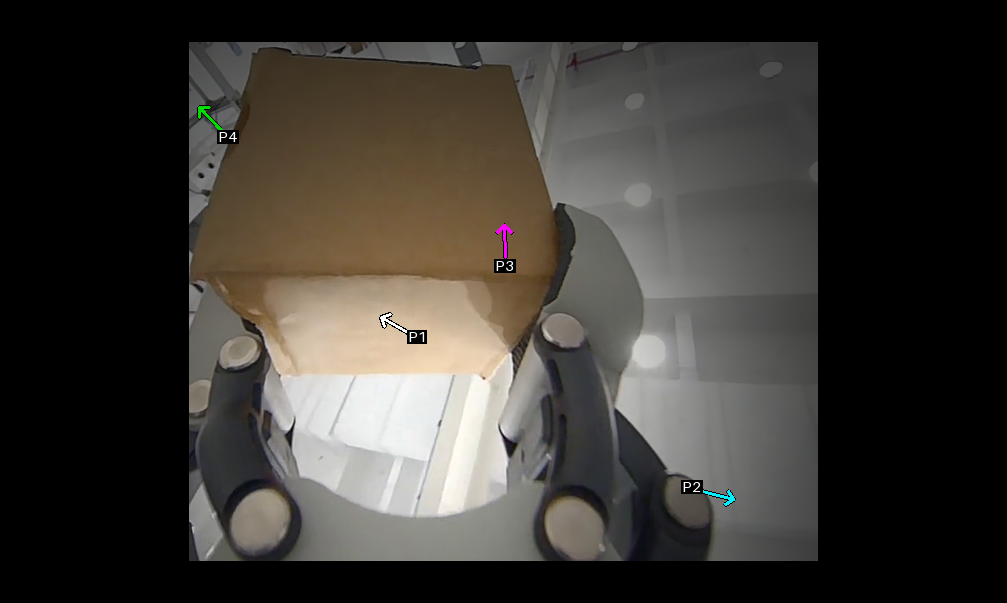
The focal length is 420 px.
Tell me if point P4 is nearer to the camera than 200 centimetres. no
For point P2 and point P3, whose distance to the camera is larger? point P2
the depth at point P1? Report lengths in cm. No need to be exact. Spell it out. ten centimetres
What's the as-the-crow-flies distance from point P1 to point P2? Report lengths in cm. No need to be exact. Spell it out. four hundred nine centimetres
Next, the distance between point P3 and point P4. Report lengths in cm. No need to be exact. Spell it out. five hundred forty centimetres
